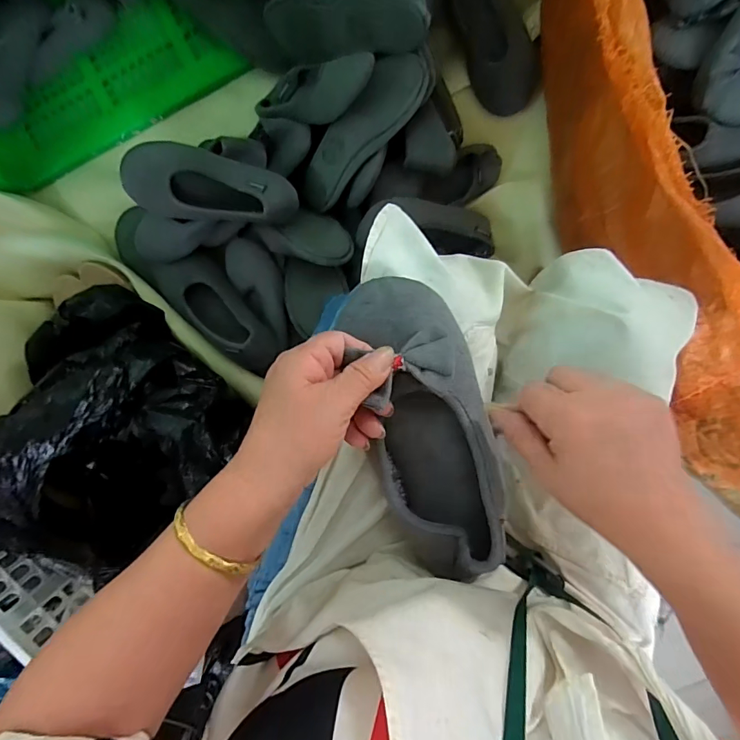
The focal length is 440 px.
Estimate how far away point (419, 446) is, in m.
0.290
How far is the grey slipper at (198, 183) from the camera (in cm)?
61.3
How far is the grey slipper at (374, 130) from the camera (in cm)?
62.5
